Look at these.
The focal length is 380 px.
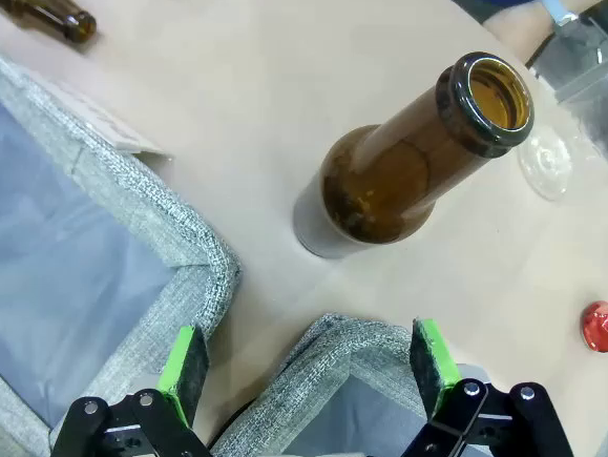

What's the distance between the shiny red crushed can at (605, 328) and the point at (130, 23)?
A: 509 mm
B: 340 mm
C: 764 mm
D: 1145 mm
A
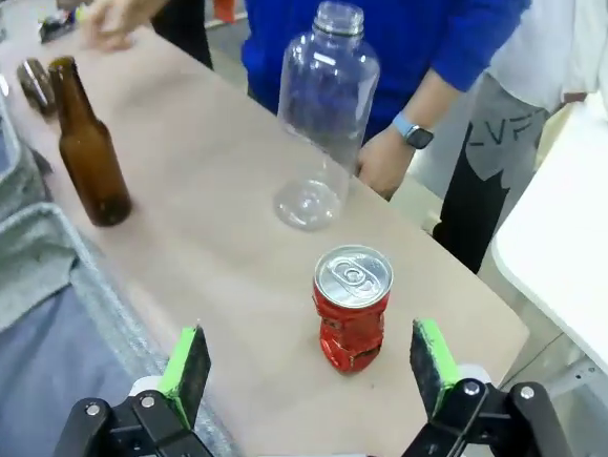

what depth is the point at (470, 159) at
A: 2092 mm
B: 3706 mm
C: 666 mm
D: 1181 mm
D
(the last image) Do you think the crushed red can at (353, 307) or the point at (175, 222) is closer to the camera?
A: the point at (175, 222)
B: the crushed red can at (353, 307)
B
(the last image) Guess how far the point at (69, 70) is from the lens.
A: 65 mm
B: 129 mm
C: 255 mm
C
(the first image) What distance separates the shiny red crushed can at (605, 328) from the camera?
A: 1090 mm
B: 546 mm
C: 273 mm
C
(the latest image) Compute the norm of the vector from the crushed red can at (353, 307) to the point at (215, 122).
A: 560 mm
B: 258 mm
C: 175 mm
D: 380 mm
D
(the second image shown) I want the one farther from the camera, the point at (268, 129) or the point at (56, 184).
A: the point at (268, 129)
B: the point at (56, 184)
A
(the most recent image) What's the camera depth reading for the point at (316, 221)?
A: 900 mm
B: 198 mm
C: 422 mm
C
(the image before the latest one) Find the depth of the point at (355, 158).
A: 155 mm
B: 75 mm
A
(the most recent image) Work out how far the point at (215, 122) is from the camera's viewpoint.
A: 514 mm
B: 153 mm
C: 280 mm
A
